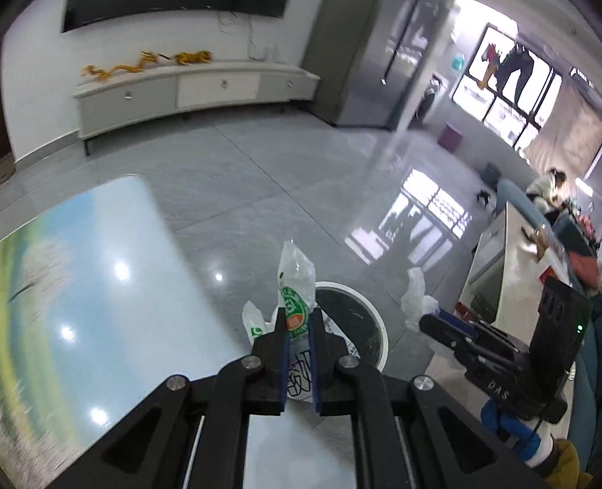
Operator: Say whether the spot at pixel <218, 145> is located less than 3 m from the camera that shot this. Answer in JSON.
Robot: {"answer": true}
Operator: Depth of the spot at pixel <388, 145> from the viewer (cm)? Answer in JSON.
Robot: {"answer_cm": 203.0}
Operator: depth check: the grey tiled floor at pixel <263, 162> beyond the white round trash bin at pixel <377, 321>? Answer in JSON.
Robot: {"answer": true}
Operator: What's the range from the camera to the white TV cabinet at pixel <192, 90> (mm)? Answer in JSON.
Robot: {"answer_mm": 1185}
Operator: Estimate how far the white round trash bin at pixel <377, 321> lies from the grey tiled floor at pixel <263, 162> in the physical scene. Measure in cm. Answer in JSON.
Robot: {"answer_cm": 104.8}
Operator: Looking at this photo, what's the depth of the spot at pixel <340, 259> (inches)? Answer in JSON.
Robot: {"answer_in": 37.2}
